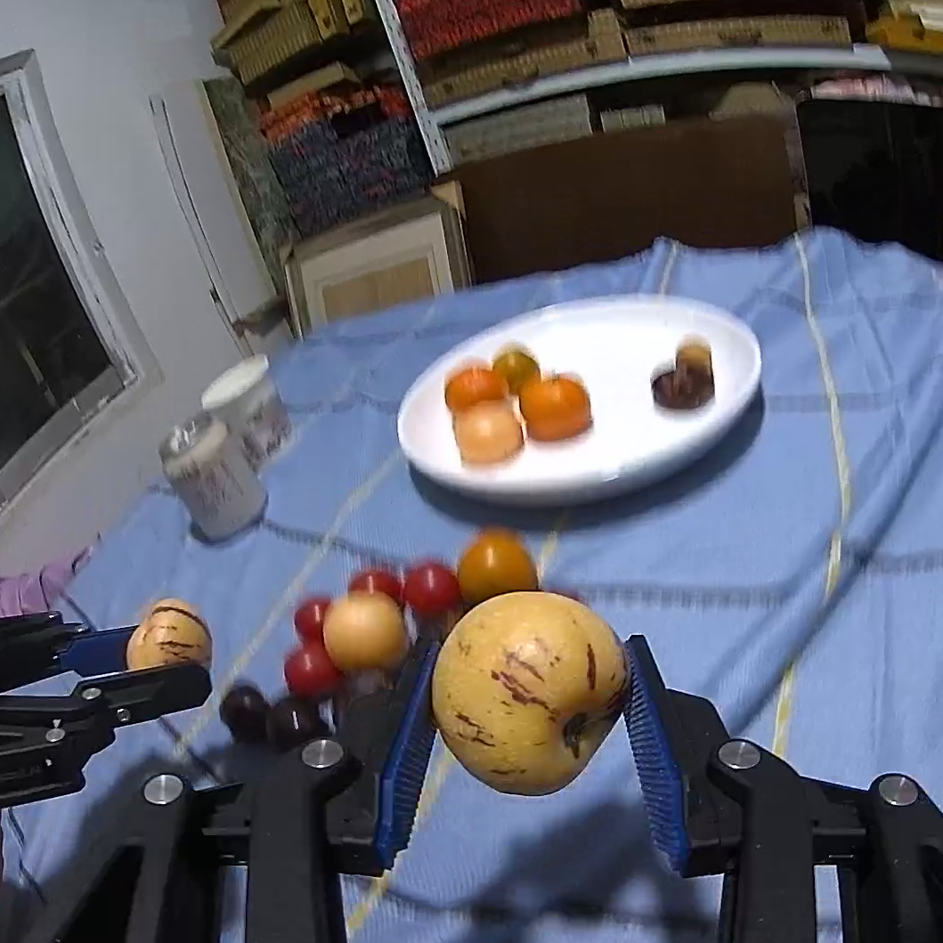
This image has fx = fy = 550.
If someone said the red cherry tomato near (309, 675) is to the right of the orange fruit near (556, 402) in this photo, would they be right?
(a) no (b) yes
a
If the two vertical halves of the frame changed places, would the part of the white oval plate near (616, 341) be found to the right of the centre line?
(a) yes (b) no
b
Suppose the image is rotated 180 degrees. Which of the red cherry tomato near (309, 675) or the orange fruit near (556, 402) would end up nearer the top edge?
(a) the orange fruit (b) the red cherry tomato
b
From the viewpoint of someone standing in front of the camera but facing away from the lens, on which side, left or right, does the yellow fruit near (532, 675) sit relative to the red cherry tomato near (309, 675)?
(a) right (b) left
a
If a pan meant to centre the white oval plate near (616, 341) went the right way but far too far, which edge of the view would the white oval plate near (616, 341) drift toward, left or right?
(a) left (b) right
a
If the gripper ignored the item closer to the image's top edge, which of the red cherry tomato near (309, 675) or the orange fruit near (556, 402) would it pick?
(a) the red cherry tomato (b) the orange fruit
a
